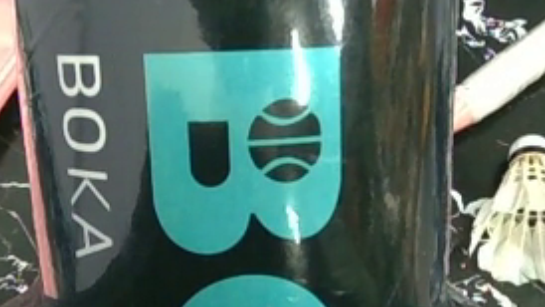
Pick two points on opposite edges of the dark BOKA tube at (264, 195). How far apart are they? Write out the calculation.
True span ≈ 5.7 cm
Endpoints: (36, 195), (448, 195)
Span in the image = 448 - 36 = 412 px
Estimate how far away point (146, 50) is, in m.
0.09
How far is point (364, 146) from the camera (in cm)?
9.5
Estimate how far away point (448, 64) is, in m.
0.11
